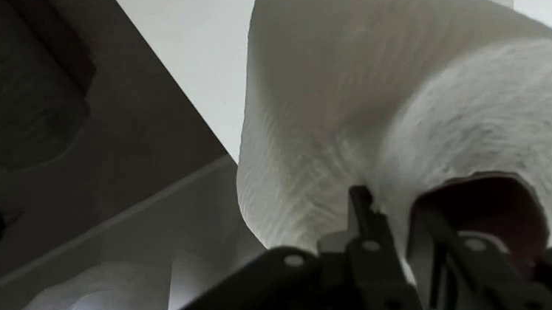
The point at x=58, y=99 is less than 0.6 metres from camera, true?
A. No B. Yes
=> A
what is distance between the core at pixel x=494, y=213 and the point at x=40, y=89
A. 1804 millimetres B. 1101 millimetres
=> B
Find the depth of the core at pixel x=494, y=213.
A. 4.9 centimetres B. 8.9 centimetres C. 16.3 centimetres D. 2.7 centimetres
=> C
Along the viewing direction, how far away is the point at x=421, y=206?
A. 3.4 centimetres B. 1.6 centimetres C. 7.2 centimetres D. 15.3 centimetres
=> D
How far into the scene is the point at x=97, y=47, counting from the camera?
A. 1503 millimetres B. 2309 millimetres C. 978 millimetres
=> A
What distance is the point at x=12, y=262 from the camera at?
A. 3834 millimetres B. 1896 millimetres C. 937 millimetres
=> B
